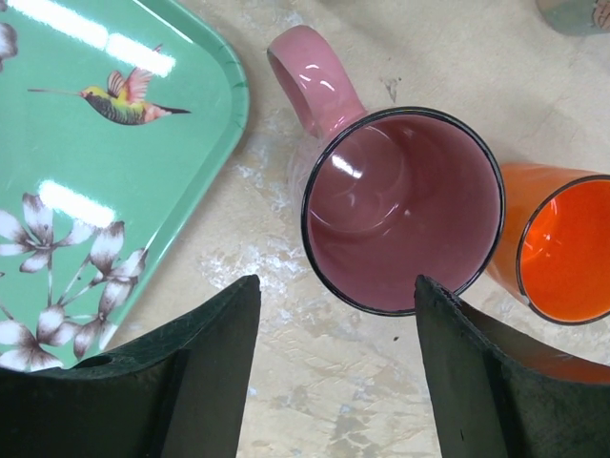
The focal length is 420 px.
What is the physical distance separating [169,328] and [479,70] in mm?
258

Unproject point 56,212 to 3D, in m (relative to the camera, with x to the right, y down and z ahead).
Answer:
(-0.149, -0.010, 0.262)

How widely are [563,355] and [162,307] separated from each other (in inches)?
10.22

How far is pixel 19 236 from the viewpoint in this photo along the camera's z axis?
0.866 feet

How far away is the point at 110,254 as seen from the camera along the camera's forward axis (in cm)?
27.2

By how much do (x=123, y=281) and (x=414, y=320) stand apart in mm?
207

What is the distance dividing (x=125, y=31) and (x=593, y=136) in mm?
318

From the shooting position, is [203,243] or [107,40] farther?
[203,243]

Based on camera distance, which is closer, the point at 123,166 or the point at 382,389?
the point at 123,166

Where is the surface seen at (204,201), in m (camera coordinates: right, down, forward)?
(-0.064, -0.017, 0.273)

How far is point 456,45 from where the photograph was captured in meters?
0.261

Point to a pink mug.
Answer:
(402, 211)

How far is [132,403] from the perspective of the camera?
0.058 m

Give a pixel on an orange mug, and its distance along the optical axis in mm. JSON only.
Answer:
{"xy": [586, 246], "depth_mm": 257}

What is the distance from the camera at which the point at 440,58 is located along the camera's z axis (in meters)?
0.263

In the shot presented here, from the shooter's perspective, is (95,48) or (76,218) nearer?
(95,48)

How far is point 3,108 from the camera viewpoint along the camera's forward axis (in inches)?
9.64

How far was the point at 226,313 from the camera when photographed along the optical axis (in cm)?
10.5

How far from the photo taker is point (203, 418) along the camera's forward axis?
0.087 metres
